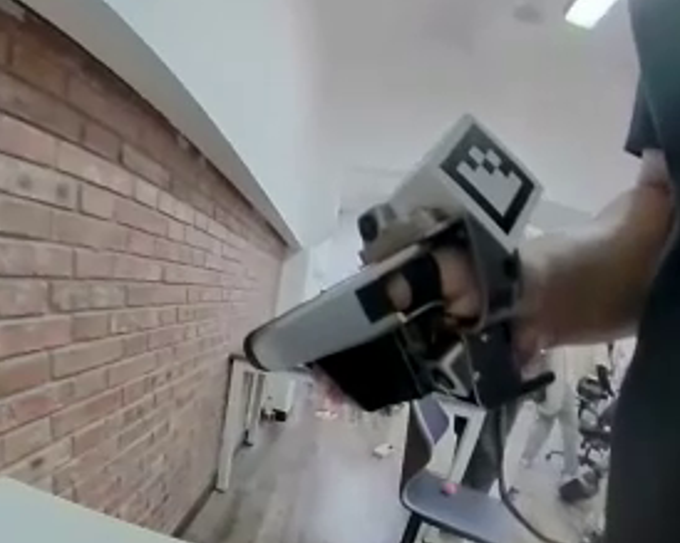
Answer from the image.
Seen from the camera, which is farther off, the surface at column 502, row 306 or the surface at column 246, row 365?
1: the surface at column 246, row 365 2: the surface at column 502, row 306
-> 1
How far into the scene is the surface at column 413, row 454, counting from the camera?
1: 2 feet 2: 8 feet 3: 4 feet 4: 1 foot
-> 3
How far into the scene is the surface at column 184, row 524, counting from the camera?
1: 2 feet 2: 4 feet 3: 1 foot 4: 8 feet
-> 2
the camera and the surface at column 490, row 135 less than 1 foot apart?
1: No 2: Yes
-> 2
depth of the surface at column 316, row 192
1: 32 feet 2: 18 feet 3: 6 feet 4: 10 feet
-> 4
